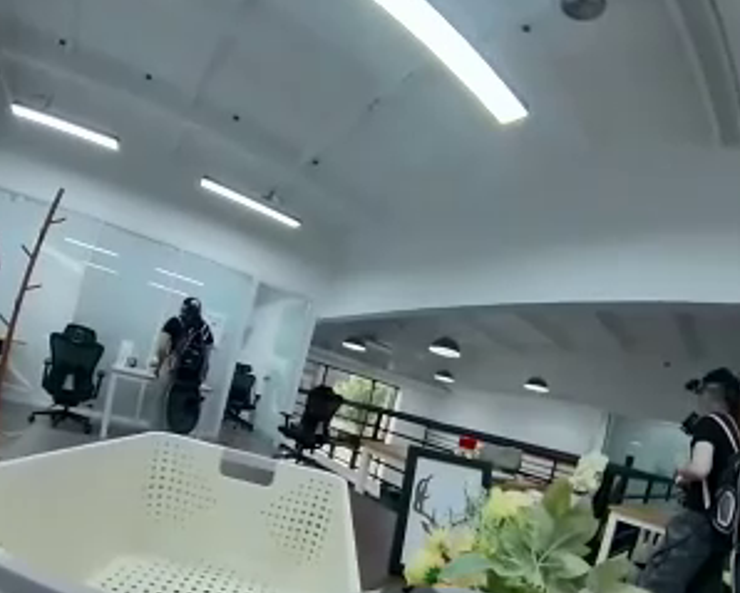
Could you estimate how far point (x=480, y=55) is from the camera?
187.2 centimeters

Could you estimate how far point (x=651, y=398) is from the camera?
330.0 centimeters

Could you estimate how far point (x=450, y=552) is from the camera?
25.3 centimeters

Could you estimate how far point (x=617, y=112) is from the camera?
256.6 centimeters

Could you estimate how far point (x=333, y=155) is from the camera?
443.5 centimeters

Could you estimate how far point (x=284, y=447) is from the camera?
472.7 centimeters

